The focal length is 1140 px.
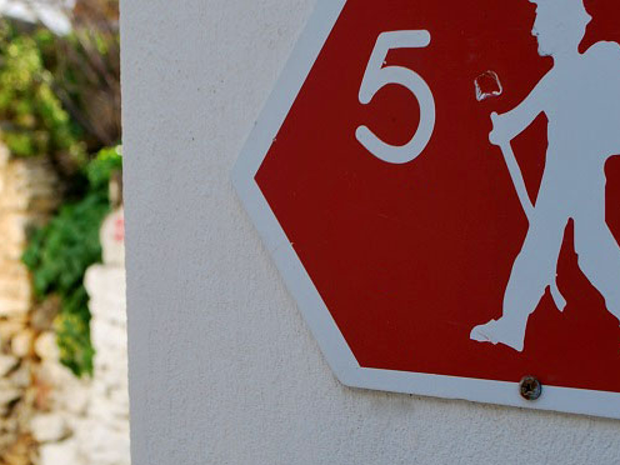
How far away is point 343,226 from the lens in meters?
1.34

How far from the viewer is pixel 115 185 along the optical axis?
5132 mm

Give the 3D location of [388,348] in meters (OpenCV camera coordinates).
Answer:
(0.09, 0.13, 1.31)

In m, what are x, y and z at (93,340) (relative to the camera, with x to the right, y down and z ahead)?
(-0.98, 0.49, 5.08)

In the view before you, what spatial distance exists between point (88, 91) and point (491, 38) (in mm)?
4969

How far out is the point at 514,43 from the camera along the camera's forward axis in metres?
1.22

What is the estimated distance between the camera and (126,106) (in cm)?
156

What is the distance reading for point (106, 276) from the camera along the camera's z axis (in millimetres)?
4917

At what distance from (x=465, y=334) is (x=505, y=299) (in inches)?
2.4

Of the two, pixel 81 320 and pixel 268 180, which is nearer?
pixel 268 180

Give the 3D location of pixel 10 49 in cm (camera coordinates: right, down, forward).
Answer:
(-159, -97, 595)

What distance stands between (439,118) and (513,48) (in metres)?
0.11

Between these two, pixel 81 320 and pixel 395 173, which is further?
pixel 81 320

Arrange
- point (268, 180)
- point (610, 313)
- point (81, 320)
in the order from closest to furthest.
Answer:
point (610, 313), point (268, 180), point (81, 320)

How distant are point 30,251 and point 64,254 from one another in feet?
0.88

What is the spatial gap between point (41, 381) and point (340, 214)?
4.57 m

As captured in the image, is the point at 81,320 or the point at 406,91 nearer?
the point at 406,91

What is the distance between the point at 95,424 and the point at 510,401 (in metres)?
3.95

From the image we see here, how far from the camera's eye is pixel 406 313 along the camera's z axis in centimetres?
130

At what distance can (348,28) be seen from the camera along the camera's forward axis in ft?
4.36

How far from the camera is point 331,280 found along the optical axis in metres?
1.35

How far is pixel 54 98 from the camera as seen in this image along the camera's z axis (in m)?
5.97

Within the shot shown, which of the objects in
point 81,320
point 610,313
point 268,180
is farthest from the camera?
point 81,320
